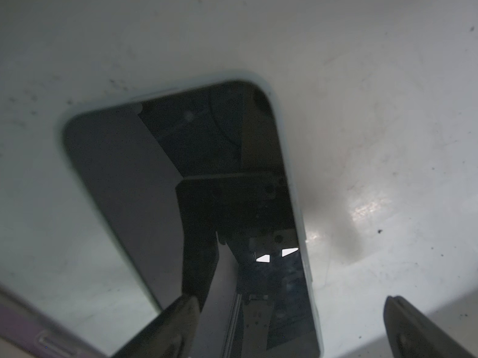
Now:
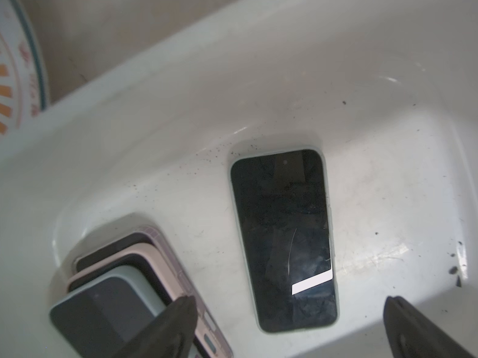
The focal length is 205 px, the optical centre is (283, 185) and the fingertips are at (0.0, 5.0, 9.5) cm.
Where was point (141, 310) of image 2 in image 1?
out of view
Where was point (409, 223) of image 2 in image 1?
[434, 211]
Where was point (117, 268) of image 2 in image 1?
out of view
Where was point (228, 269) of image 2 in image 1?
[137, 311]
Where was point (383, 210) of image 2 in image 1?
[392, 193]
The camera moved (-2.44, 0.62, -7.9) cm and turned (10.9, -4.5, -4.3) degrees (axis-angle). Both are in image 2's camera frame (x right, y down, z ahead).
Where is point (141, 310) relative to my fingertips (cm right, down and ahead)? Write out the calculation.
Match in image 1: out of view, so can't triangulate
Depth ≈ 14.7 cm
Right of the camera ≈ -10.3 cm
Down from the camera ≈ 8.4 cm
Offset = (right, down, depth) − fingertips = (-10.3, 8.4, 14.7) − (0.0, 5.0, 9.5) = (-10.3, 3.4, 5.2) cm
Would the fingertips close on that exact spot? no
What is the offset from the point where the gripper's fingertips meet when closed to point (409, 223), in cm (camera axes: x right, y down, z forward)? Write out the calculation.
Match in image 1: (434, 211)
Lens distortion: small
Without the rotation = (434, 211) rotated by (-10.9, 4.5, 4.3) degrees = (465, 269)
Parallax in x = 465 − 409 = 56 px
Pixels from centre = 465 − 283 = 182 px
Depth = (focal length × move right − pixels from centre × move ahead) ÷ parallax = (205 × (-2.44) − 182 × (-7.9)) ÷ 56 = (-500.2 − (-1437.8)) ÷ 56 = 937.6 ÷ 56 = 16.7 cm
Right of the camera ≈ 10.2 cm
Down from the camera ≈ 2.9 cm
Offset = (right, down, depth) − fingertips = (10.2, 2.9, 16.7) − (0.0, 5.0, 9.5) = (10.2, -2.1, 7.2) cm
Would the fingertips close on that exact spot? no
